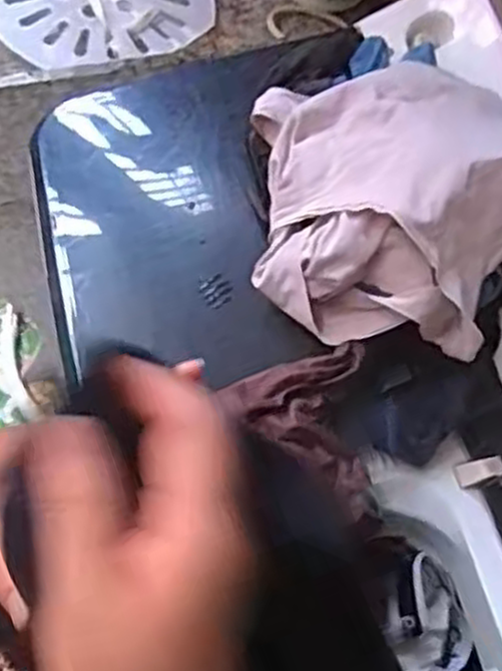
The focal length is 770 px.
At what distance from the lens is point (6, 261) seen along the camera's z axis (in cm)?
99.7

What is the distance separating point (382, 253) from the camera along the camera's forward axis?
1.730ft

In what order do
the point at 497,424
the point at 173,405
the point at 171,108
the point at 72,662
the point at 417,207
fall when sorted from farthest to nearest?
the point at 171,108 → the point at 497,424 → the point at 417,207 → the point at 173,405 → the point at 72,662

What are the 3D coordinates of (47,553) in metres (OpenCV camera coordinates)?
(-0.063, 0.068, 0.231)

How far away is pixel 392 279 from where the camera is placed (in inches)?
20.96

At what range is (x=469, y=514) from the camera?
58.0cm

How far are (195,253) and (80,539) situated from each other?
39.9cm

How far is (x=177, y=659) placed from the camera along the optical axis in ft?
0.74

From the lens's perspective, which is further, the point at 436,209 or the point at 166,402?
the point at 436,209

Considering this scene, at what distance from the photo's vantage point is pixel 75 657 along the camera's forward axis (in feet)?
0.73

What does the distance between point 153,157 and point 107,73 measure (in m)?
0.12

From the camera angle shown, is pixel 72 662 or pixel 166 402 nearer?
pixel 72 662

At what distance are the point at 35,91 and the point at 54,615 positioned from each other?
58.5 cm

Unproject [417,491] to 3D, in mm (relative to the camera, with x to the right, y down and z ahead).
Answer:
(124, 119, 590)

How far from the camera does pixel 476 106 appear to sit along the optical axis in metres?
0.57

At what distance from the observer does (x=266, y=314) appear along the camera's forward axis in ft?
1.93

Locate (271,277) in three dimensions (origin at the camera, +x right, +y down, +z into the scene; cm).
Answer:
(1.3, -4.1, 56.2)

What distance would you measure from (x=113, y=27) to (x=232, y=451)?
2.080 feet

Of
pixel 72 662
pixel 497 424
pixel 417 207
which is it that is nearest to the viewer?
pixel 72 662

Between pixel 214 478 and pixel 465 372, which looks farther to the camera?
pixel 465 372

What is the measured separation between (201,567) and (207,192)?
1.433 feet

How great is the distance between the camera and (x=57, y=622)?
22.6cm

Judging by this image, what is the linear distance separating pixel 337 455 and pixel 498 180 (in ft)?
0.67
